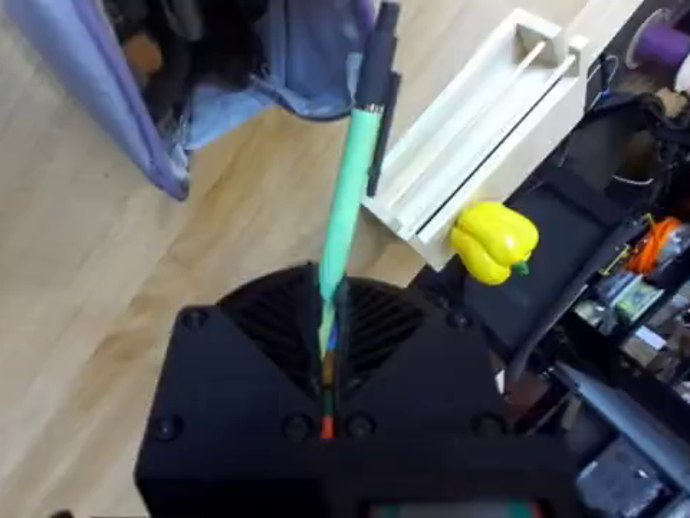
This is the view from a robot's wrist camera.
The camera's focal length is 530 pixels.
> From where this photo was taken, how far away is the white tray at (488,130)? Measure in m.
0.410 m
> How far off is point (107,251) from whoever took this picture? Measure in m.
0.291 m
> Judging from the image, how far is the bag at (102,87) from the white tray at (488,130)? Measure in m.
0.318 m
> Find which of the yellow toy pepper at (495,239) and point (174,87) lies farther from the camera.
the yellow toy pepper at (495,239)
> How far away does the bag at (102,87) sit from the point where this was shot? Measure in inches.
6.1 in
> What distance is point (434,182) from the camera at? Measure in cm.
40.7 cm
